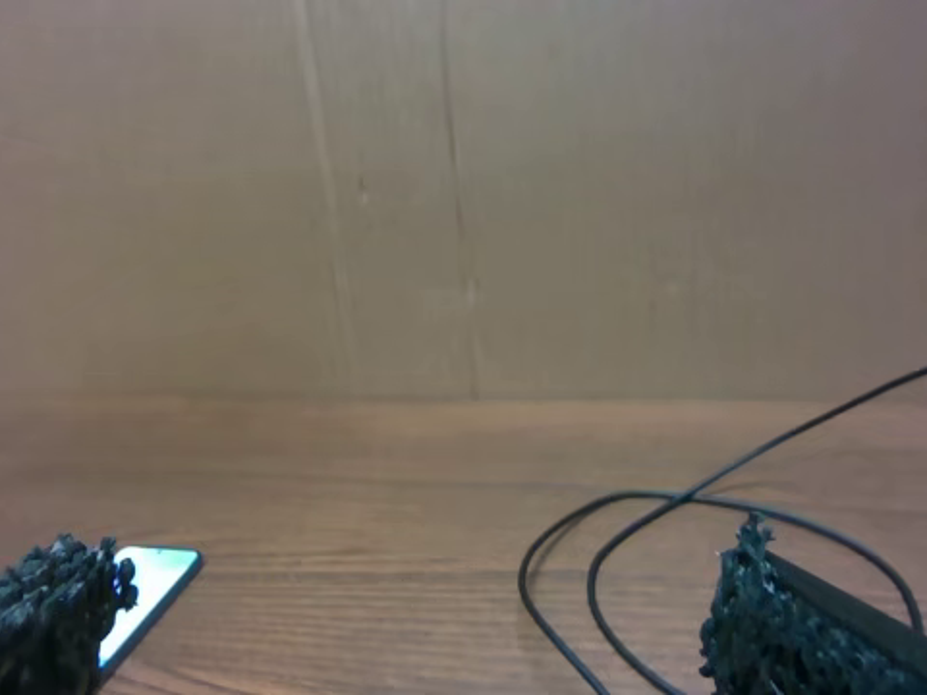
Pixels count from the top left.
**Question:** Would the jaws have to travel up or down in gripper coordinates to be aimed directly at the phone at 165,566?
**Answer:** Down

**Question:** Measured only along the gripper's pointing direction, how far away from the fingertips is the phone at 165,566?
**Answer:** 10.8 inches

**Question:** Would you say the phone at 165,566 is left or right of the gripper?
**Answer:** Left

